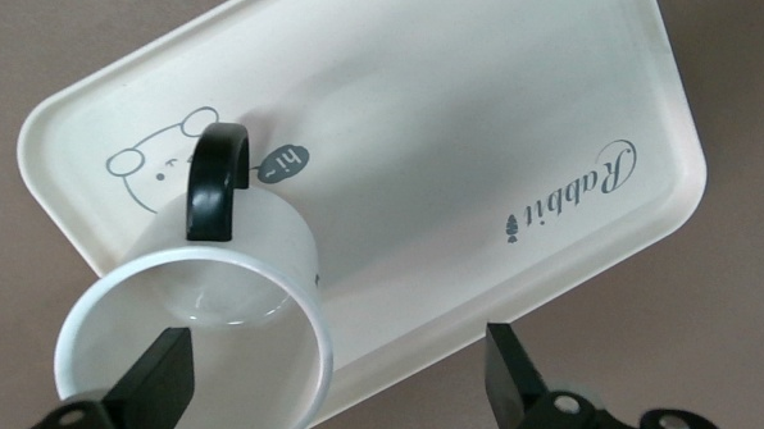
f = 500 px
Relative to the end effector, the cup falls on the left.
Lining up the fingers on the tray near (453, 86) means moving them 5.0 cm right and 8.6 cm up.
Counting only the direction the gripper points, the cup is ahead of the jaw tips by 9.7 cm.
